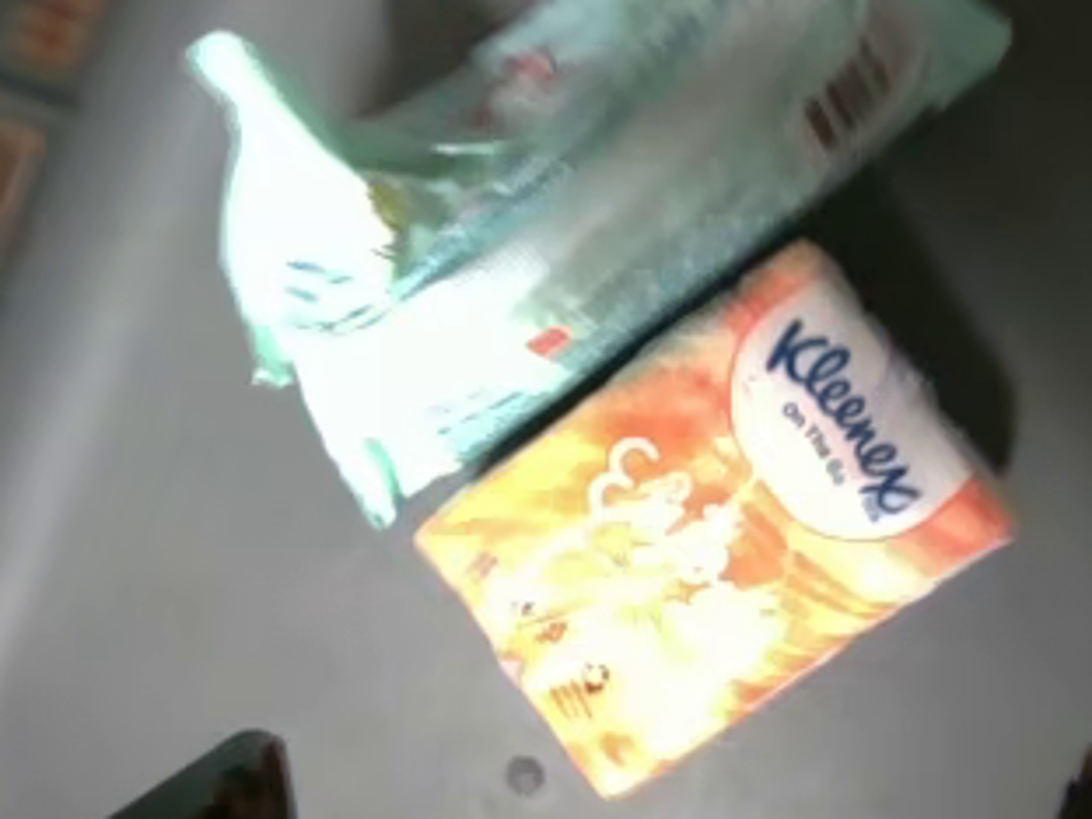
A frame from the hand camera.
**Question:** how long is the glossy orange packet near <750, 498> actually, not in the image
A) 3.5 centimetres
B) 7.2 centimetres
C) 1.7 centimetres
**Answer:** B

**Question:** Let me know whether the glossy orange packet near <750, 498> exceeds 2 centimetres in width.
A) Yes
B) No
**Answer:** A

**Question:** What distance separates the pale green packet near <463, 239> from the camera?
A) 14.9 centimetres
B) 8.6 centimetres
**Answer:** A

